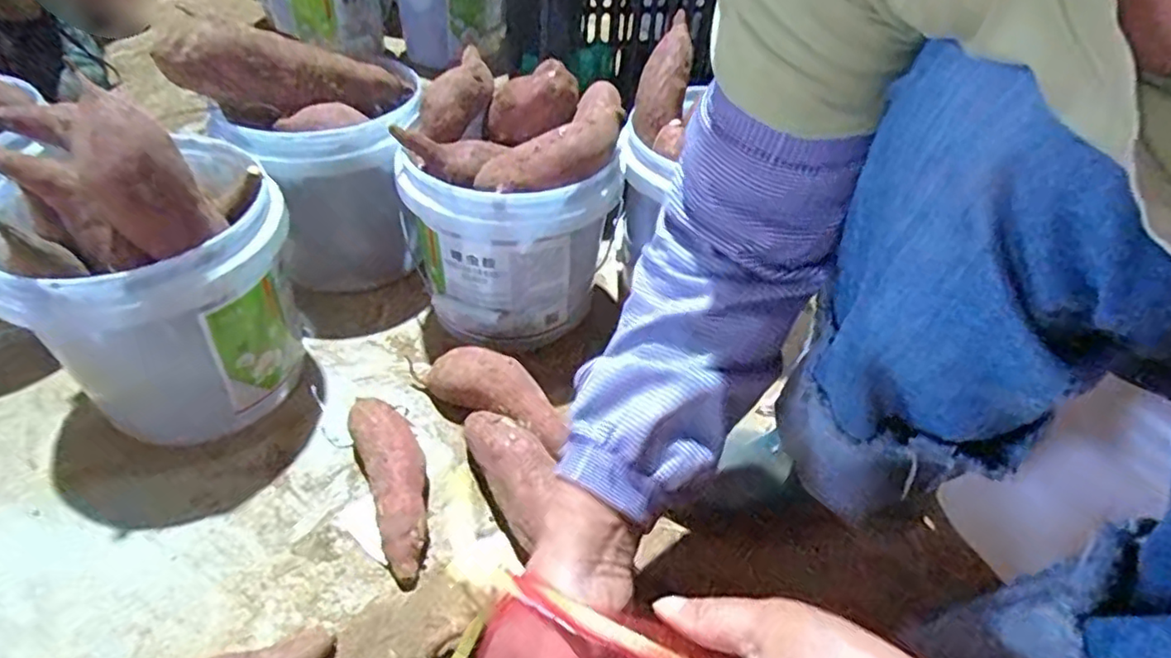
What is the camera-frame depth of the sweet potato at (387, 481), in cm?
52.5
